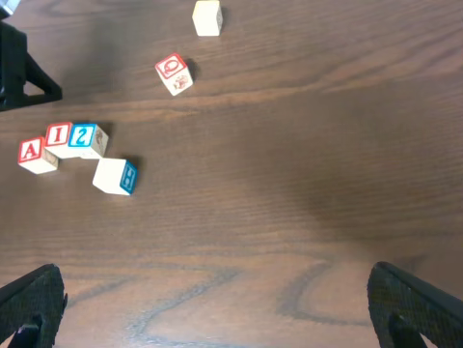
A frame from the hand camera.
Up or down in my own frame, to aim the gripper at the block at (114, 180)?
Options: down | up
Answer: down
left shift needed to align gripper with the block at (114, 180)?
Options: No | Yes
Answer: Yes
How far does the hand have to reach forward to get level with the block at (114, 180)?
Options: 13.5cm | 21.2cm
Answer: 21.2cm
